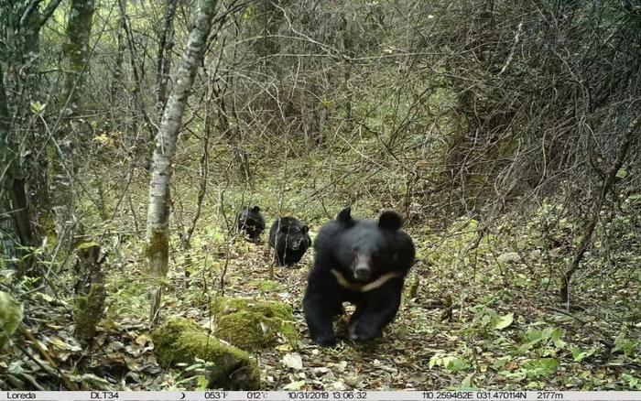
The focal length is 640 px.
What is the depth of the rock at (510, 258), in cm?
839.5
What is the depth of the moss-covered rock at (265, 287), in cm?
718.0
